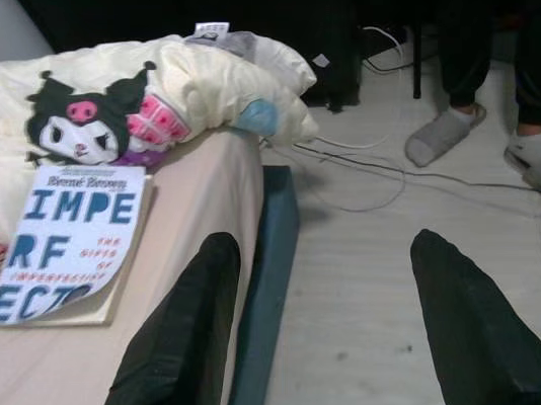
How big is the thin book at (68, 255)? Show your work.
Actual size ≈ 19.5 cm
Edge pixels: (47, 315), (100, 166)
Size in the image = √((100 − 47)² + (315 − 166)²) = 158 px
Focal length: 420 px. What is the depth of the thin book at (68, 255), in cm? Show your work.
Distance from the camera = focal length × actual size ÷ size in the image = 420 × 19.5 ÷ 158 = 51.8 cm
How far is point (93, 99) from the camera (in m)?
0.58
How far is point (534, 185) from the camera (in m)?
1.01
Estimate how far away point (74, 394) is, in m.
0.41
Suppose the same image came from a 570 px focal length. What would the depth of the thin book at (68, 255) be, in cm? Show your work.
Distance from the camera = focal length × actual size ÷ size in the image = 570 × 19.5 ÷ 158 = 70.3 cm
